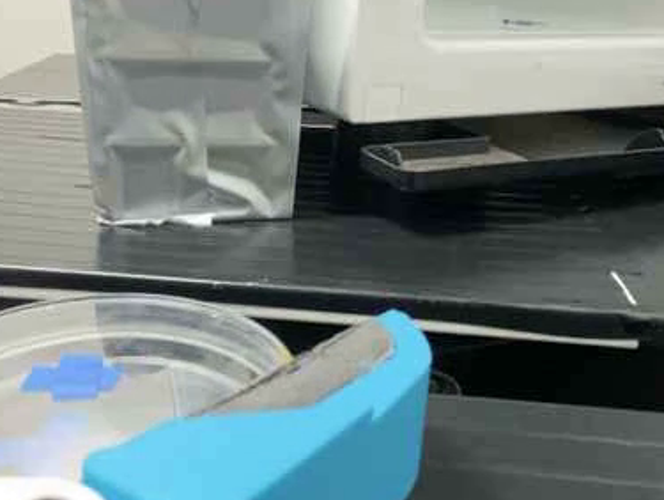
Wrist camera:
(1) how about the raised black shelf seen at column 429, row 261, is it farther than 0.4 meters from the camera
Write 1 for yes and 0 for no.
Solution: 0
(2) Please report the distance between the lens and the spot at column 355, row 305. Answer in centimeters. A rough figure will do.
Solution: 28 centimeters.
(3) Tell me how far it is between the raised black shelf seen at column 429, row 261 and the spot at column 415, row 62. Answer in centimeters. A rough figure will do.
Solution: 9 centimeters.
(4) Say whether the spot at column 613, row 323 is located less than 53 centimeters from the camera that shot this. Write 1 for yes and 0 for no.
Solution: 1
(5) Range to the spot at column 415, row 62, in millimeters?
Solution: 339 millimeters.
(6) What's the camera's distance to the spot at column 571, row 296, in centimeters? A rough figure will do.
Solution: 28 centimeters.
